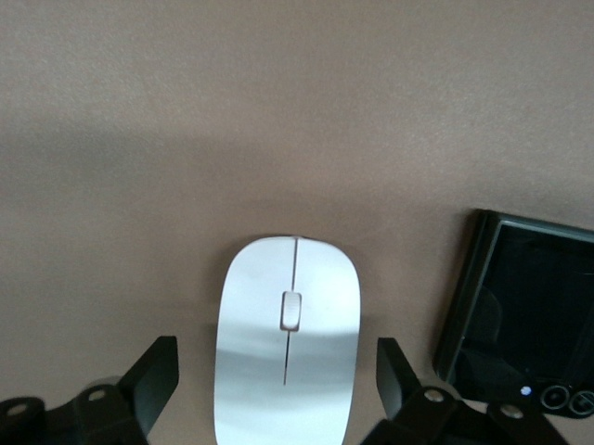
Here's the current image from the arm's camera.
Tell me the distance from the viewpoint to the spot at pixel 290,23. About 13.7 cm.
Depth to the white mouse seen at 288,344, please. About 13.8 cm.
Along the viewing direction, how far away is the spot at pixel 121,317? About 16.0 cm.
